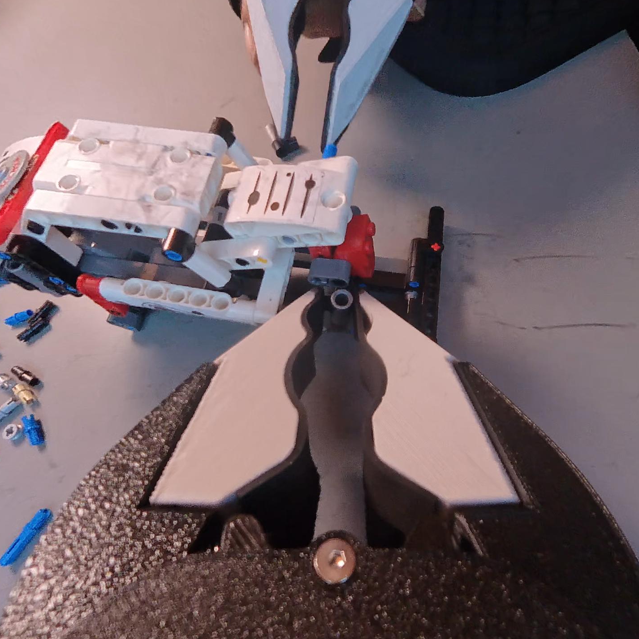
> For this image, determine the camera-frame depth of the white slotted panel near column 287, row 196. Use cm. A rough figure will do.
12 cm
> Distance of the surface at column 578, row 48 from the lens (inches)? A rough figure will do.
9 in
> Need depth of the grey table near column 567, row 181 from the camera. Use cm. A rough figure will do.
19 cm
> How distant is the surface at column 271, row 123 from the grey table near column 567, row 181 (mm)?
188 mm
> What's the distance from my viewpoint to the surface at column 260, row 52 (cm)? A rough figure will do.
15 cm
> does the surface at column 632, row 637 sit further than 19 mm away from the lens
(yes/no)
yes
